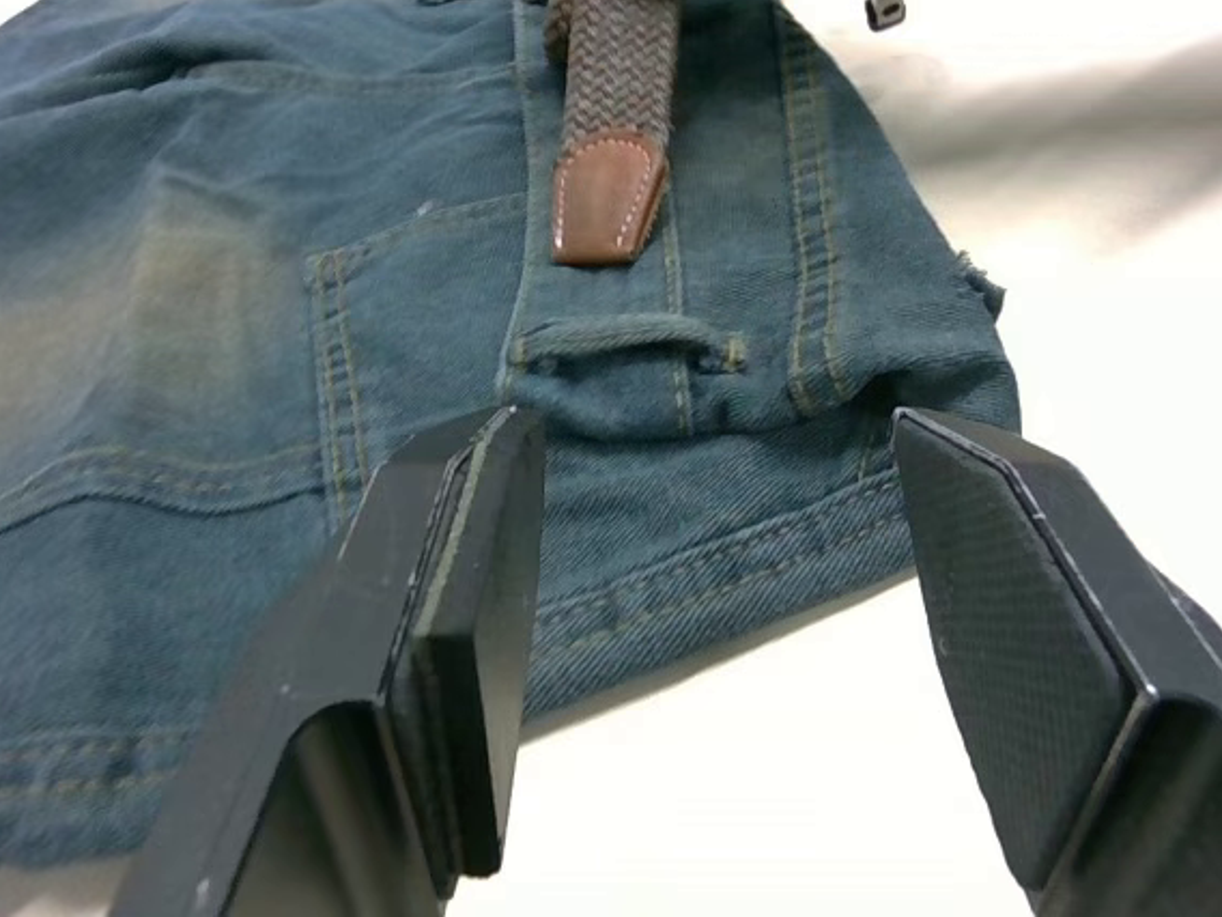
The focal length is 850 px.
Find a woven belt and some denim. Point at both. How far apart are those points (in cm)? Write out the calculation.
Woven belt: pixel (614, 29), depth ≈ 24.1 cm
Denim: pixel (278, 130), depth ≈ 29.1 cm
Difference in the image plane ≈ 12.1 cm
Depth difference = 29.1 - 24.1 = 5.0 cm
Straight-line distance = √(difference in the image plane² + depth difference²) = √(12.1² + 5.0²) = 13.1 cm
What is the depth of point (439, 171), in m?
0.273
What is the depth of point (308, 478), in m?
0.202
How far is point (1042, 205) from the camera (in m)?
0.249
